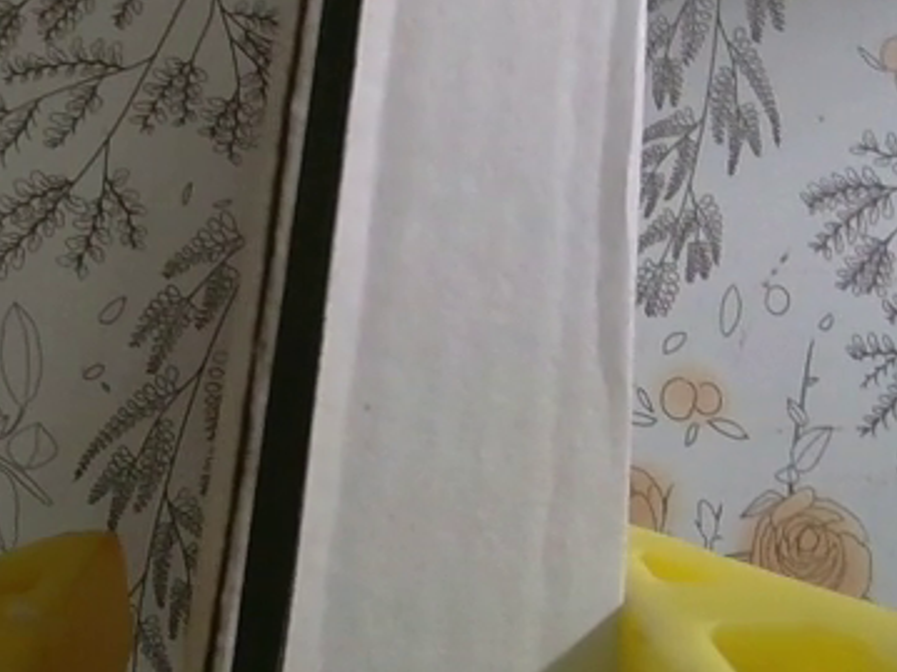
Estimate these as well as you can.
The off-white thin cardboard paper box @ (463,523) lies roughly 2 centimetres from the fingertips.
